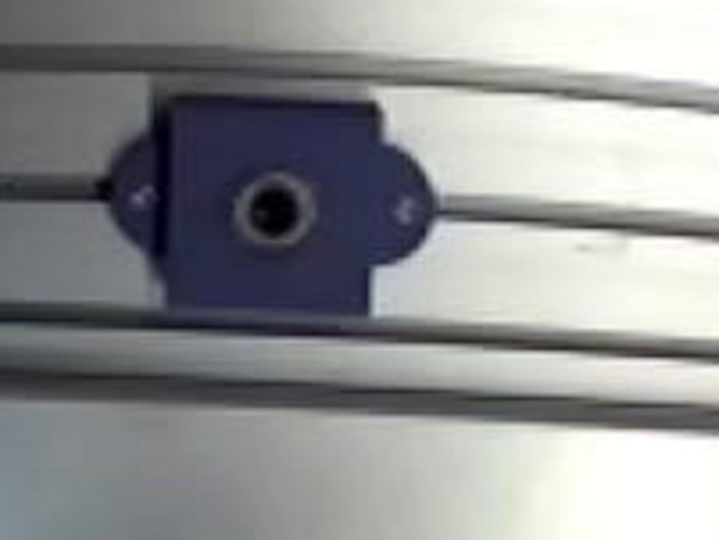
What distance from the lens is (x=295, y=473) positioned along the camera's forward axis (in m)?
0.532

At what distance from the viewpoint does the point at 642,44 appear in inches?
19.81

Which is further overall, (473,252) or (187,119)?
(473,252)

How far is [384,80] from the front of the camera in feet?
1.662

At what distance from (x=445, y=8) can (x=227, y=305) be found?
0.135 meters

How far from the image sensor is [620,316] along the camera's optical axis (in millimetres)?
531

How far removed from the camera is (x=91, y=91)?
1.644 feet

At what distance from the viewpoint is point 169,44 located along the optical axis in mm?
497

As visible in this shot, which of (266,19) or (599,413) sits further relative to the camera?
(599,413)

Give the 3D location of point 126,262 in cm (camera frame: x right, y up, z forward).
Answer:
(-8.8, 0.3, 51.9)

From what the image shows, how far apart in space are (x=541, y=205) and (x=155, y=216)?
146mm

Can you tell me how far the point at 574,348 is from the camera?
538 mm

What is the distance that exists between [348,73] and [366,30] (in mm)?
18

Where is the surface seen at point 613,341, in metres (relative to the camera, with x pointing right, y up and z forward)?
(0.101, -0.027, 0.538)

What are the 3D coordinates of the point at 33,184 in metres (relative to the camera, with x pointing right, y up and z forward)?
(-0.124, 0.034, 0.516)

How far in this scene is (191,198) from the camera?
489 mm

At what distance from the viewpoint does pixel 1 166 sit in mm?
506

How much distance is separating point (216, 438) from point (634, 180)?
7.44 inches

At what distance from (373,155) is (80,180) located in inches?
4.47

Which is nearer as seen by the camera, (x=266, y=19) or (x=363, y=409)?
(x=266, y=19)

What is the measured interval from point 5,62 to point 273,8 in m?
0.102
